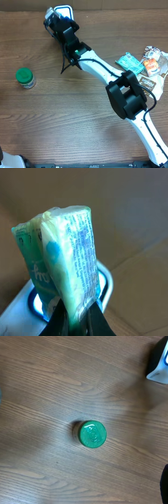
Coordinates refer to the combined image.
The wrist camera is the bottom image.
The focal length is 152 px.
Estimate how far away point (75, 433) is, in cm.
39.4
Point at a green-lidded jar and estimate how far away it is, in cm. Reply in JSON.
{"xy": [92, 433], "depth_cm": 35.3}
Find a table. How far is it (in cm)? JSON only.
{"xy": [56, 391], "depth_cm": 42.9}
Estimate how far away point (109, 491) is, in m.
0.444
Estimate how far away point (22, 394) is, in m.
0.414
